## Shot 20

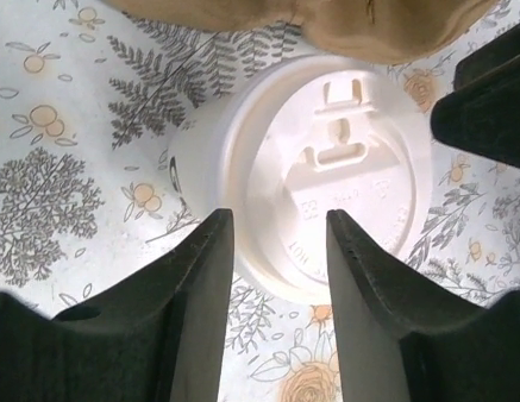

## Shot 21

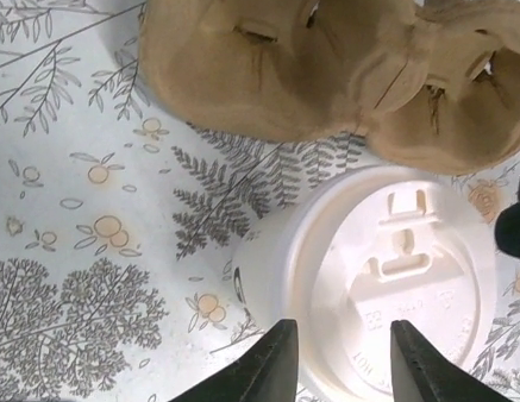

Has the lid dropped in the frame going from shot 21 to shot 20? no
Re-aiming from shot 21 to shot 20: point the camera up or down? down
